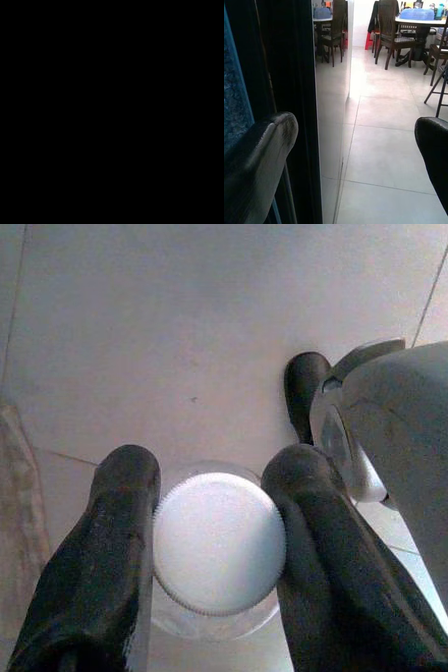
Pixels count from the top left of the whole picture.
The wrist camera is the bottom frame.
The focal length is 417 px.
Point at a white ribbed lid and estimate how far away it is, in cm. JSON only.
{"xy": [219, 542], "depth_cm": 8.0}
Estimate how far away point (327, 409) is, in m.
0.328
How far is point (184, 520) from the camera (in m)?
0.080
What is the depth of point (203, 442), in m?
0.634
